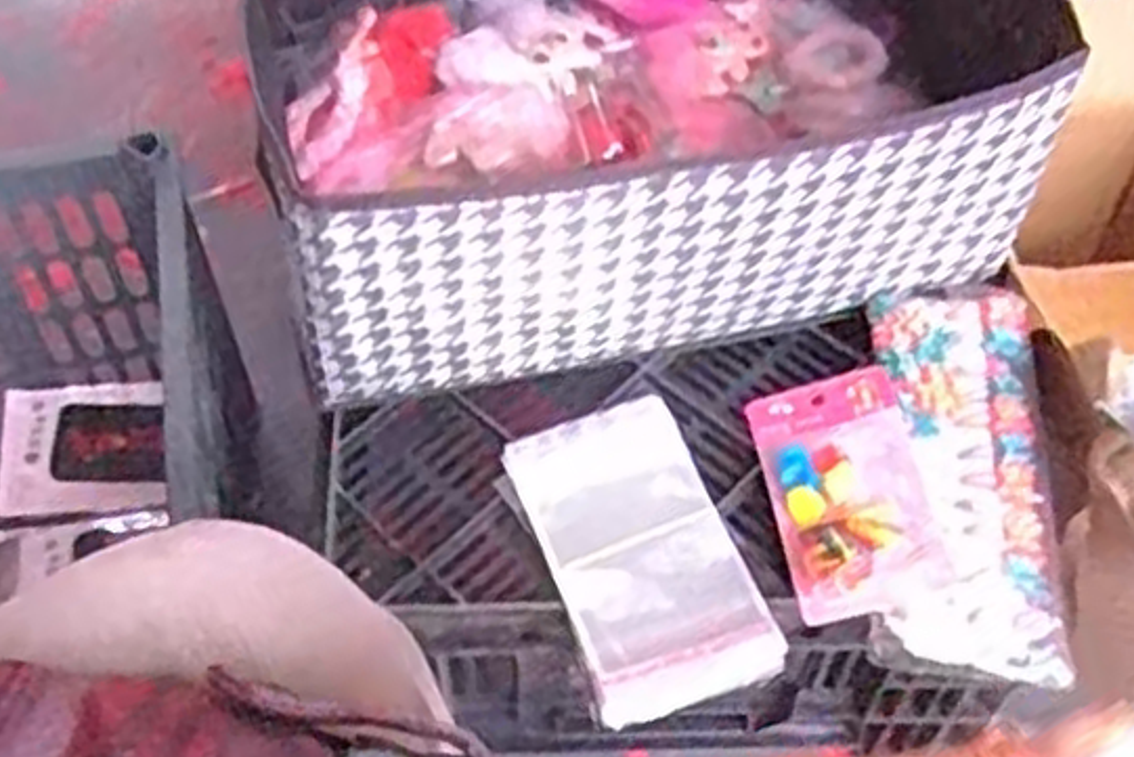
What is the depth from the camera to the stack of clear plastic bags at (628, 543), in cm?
69.3
